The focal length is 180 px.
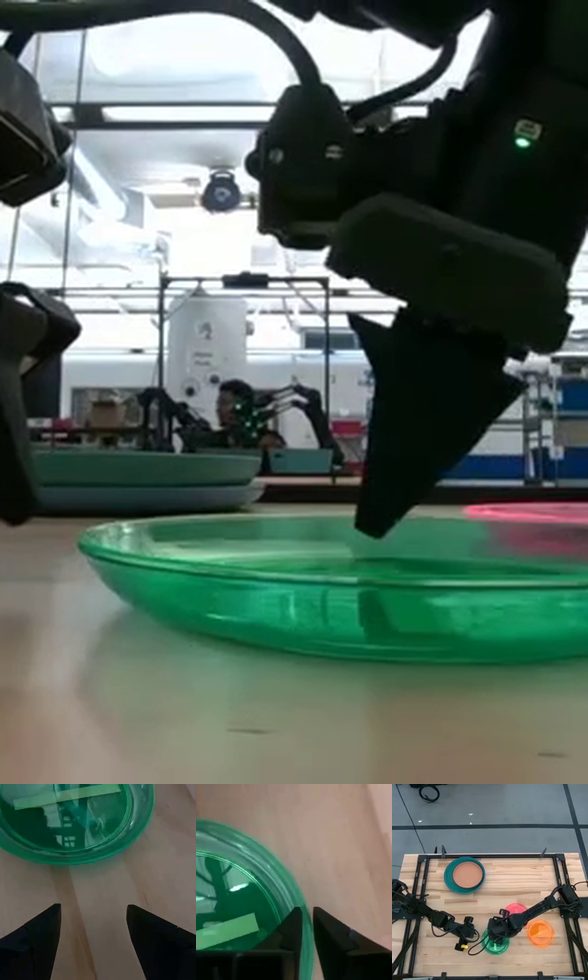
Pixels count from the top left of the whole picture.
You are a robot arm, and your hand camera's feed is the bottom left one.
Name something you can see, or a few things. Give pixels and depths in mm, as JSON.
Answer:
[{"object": "plate", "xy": [63, 821], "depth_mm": 137}]

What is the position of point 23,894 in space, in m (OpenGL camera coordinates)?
(-0.053, -0.009, -0.121)

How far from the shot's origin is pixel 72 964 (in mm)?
112

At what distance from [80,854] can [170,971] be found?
91 millimetres

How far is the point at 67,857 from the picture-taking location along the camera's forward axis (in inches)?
4.99

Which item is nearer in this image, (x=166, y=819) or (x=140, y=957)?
(x=140, y=957)

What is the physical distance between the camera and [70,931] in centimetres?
11.8

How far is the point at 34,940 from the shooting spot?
6.1 cm

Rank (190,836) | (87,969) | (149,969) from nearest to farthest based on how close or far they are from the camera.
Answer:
(149,969)
(87,969)
(190,836)

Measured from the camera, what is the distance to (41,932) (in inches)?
2.64

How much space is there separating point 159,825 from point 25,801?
11.6 cm

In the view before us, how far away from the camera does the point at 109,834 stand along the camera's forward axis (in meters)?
0.138

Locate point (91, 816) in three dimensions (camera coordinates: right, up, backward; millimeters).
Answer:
(-6, 52, -142)

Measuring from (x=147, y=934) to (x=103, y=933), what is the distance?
0.044m

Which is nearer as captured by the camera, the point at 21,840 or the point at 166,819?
the point at 21,840

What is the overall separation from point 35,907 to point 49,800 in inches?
3.40

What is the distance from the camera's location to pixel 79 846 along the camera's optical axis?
0.132 metres

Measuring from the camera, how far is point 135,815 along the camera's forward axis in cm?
14.7
